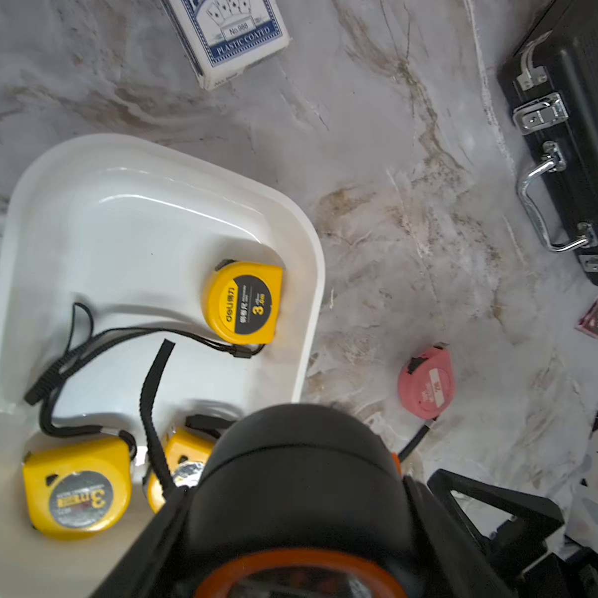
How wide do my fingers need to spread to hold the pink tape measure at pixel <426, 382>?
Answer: Approximately 5.9 centimeters
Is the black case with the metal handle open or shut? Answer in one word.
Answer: Shut
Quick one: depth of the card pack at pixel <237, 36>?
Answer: Approximately 21.7 centimeters
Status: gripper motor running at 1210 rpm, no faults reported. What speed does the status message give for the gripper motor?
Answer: The gripper motor is running at 1210 rpm.
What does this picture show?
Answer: A view from above a marbled surface shows yellow tape measures in a white tray, with a pink tape measure, a card box and a black case around it, and a black gripper at the bottom.
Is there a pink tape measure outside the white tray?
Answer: Yes, a pink tape measure is lying on the marbled surface outside the tray.
